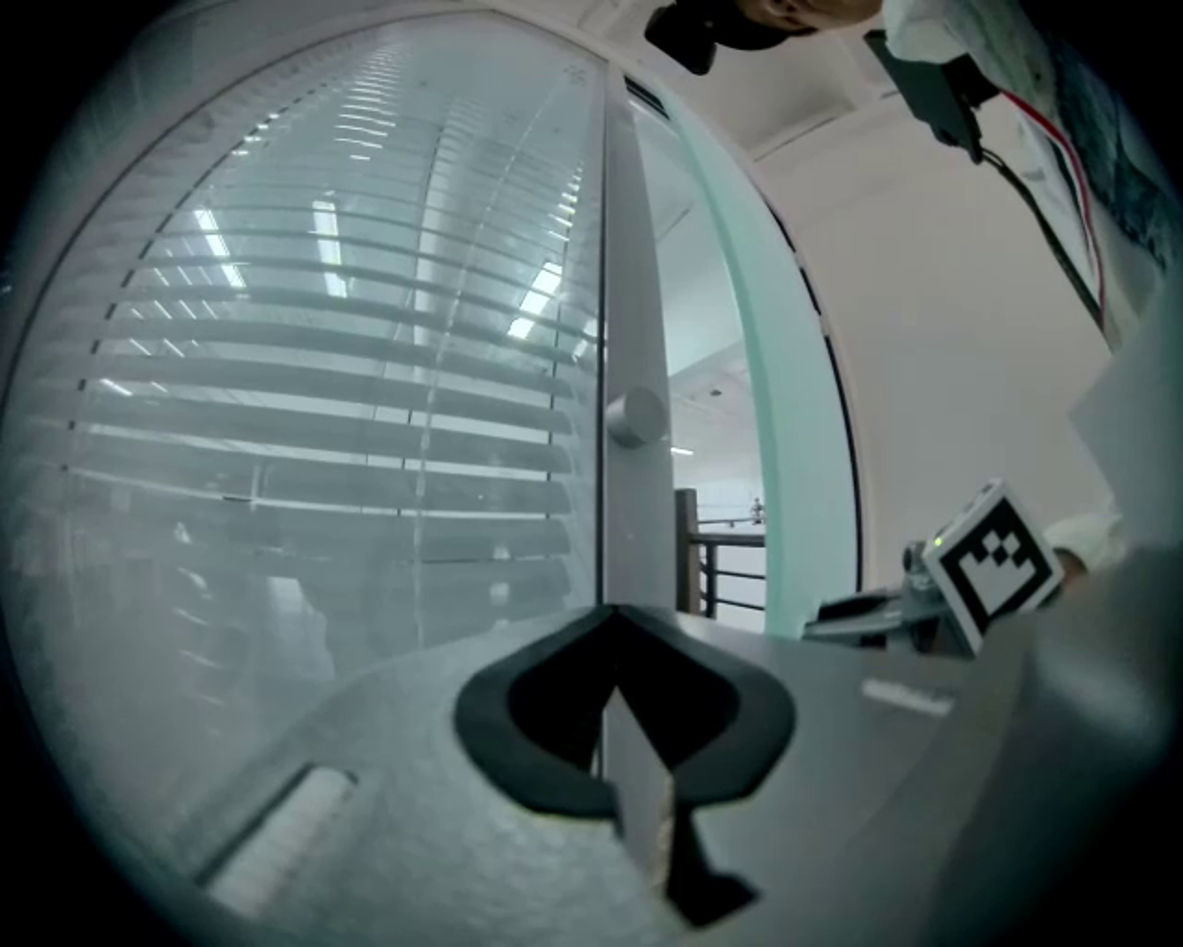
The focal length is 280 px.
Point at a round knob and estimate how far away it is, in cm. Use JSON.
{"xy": [634, 417], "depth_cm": 13.4}
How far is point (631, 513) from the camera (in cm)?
13.7
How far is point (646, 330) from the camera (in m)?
0.154
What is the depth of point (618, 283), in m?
0.153
